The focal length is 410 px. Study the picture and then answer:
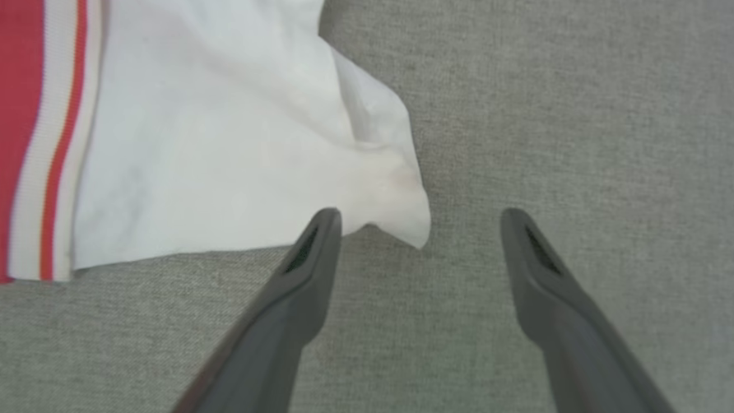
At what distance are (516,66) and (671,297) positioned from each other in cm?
11.4

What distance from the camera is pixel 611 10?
0.156 metres

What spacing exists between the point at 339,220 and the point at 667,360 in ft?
0.487

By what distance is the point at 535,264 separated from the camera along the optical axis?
0.273 ft

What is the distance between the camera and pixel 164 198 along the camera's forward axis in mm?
142

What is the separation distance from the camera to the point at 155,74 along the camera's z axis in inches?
5.50

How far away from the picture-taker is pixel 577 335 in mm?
68

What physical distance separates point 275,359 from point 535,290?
0.052m

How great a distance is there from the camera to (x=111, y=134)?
14.1cm

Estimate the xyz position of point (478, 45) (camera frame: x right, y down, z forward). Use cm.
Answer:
(4.4, -6.4, 15.2)

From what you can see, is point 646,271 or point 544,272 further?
point 646,271

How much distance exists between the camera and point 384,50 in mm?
150

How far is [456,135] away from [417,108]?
0.059 feet

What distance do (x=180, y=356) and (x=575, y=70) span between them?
184 millimetres

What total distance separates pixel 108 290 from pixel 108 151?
1.86 inches

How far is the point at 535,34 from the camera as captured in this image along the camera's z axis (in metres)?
0.153

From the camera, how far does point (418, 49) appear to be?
0.151 meters

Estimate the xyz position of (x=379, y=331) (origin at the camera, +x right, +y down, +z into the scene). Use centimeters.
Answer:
(0.5, 4.5, 14.7)

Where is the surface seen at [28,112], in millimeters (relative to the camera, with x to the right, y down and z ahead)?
(-111, -31, 140)

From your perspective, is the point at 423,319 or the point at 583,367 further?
the point at 423,319

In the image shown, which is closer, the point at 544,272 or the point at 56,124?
the point at 544,272
